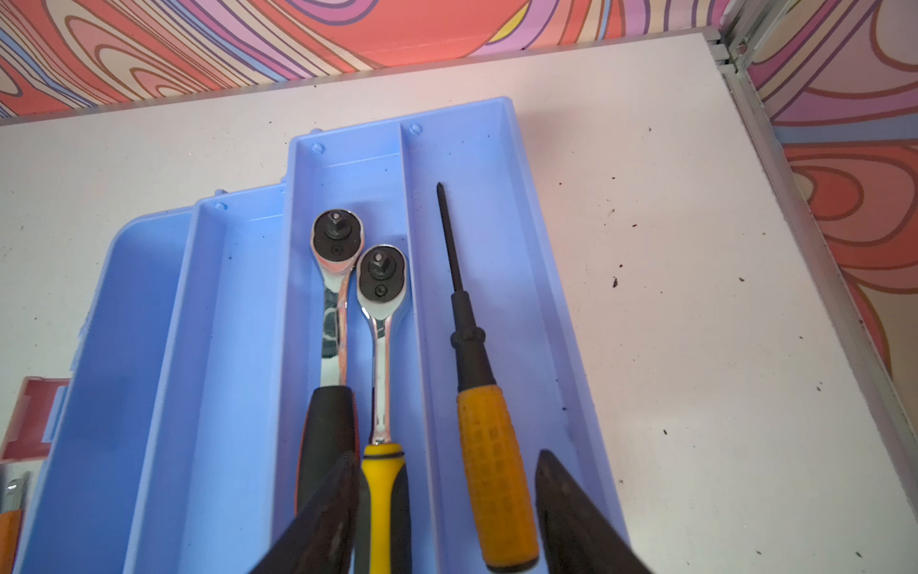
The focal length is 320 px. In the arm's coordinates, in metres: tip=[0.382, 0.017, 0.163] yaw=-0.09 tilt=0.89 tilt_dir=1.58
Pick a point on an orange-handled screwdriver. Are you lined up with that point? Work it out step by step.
Orange-handled screwdriver: pixel (491, 472)
Spot straight below the gripper: (450, 460)
Gap right in the picture ≈ 0.016 m
Gap up in the picture ≈ -0.002 m
Picture right, in the arm's axes = (cos(yaw), sin(yaw)) = (cos(-0.09), sin(-0.09)) = (0.996, -0.090)
Picture up, in the arm's axes = (-sin(yaw), cos(yaw)) = (0.090, 0.996)
Move = gap right · picture right + gap up · picture up = 0.016 · (0.996, -0.090) + (-0.002) · (0.090, 0.996) = (0.016, -0.003) m
Goal = tip + move = (0.382, 0.017) + (0.016, -0.003) = (0.398, 0.014) m
Length of the move = √(0.016² + (-0.003)²) = 0.016 m
Lined up (within 0.02 m)? 0.016 < 0.02, so yes
